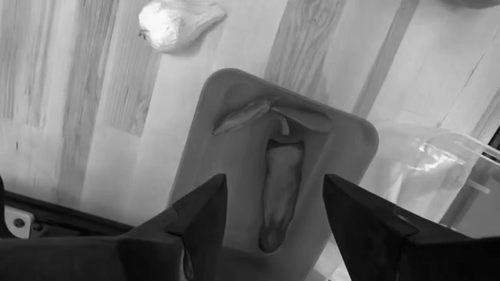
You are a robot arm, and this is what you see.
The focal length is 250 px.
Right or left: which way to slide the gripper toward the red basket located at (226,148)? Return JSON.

{"result": "left"}

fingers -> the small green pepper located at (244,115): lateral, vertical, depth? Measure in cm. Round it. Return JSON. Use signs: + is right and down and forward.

{"right_cm": -2, "down_cm": 0, "forward_cm": 12}

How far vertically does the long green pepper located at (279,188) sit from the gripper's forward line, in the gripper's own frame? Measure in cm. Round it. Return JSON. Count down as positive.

{"down_cm": 5}

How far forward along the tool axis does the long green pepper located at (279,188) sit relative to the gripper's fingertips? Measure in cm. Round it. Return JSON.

{"result_cm": 9}

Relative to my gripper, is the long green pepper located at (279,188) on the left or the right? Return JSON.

{"result": "right"}

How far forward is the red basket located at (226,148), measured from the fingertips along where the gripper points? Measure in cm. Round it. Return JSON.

{"result_cm": 13}

